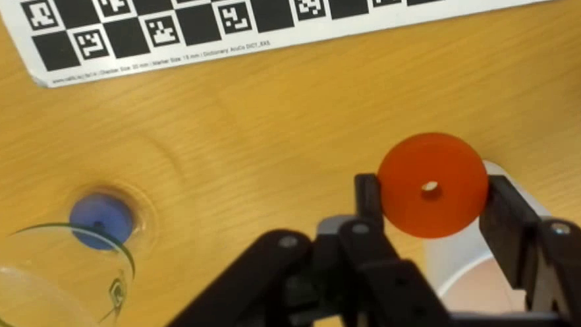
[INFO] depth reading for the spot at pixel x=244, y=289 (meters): 0.103
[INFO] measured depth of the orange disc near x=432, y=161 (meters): 0.151
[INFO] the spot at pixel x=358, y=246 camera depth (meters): 0.118
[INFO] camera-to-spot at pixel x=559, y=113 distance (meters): 0.265
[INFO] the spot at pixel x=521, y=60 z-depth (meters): 0.255
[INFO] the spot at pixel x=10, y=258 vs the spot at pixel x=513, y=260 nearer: spot at pixel x=513, y=260
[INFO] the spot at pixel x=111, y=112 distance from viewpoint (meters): 0.297
